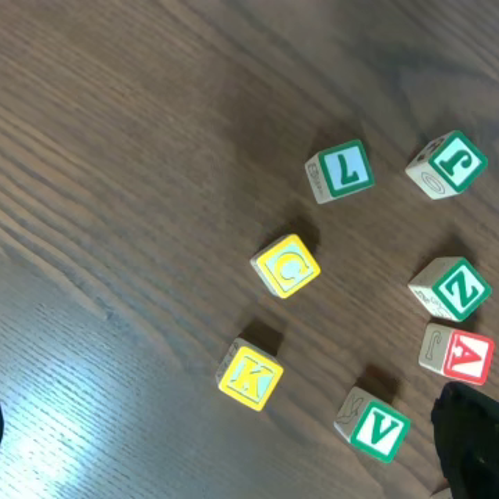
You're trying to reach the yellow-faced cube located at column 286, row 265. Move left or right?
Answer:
right
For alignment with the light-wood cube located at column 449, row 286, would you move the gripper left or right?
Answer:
right
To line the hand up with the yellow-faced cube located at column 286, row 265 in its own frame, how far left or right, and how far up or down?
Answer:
right by 4 cm / down by 6 cm
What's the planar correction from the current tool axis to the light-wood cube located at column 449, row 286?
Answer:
right by 15 cm / down by 7 cm
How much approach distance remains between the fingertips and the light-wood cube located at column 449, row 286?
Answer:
17 cm
